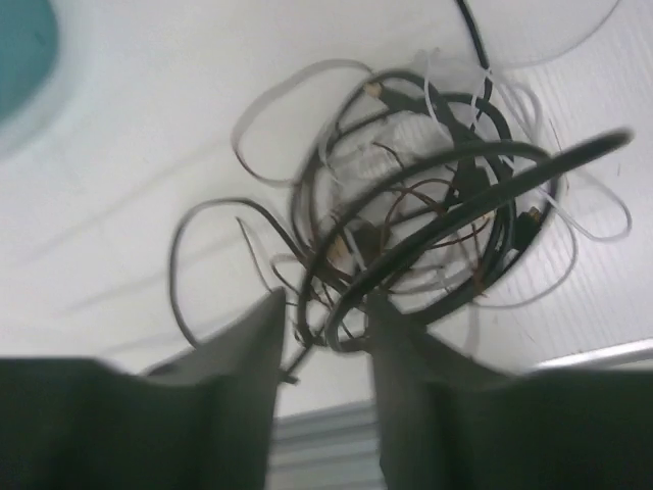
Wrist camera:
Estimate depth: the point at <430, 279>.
The depth is 28.7 centimetres.

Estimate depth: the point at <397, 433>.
The depth is 8.5 centimetres.

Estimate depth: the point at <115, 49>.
The depth is 31.5 centimetres.

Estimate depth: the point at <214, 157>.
The depth is 31.4 centimetres.

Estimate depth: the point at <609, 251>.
The depth is 24.5 centimetres.

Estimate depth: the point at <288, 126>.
The depth is 28.8 centimetres.

